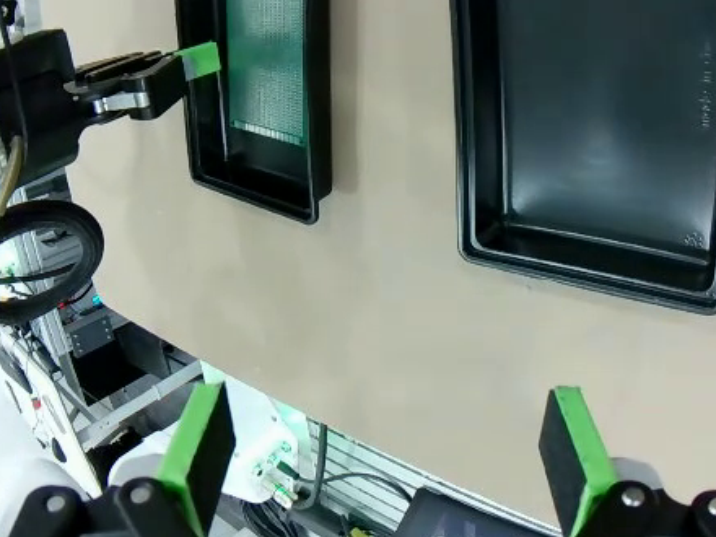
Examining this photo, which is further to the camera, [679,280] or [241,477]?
[241,477]

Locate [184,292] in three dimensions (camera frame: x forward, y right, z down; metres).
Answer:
(0.584, -0.178, 0.025)

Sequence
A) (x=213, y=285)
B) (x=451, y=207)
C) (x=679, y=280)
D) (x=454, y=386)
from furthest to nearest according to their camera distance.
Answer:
(x=213, y=285) > (x=454, y=386) > (x=451, y=207) > (x=679, y=280)

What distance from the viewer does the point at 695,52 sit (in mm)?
214

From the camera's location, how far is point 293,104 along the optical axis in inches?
15.13

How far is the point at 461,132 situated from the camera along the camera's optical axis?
0.905ft

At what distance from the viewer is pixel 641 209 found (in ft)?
0.85

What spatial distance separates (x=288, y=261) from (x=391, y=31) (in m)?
0.20

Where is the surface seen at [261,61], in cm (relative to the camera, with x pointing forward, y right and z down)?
(38.8, -6.9, -14.5)

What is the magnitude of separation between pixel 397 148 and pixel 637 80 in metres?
0.15

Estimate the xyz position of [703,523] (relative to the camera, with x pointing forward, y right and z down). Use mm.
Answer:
(78, 56, 43)

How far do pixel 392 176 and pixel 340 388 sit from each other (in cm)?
19.7

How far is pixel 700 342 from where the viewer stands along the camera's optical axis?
265 millimetres

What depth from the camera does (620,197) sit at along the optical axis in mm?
264

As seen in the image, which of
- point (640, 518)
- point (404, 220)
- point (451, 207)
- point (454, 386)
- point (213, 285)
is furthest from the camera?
point (213, 285)

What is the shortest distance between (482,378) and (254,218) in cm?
21.6

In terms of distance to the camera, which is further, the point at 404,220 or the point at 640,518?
the point at 404,220

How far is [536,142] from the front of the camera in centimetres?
28.2

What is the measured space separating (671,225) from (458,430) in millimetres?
218

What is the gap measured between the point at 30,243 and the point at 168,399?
124.7 centimetres

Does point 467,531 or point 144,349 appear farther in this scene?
point 144,349

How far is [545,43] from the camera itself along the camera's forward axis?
10.15 inches

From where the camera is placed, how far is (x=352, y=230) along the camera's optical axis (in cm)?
39.5
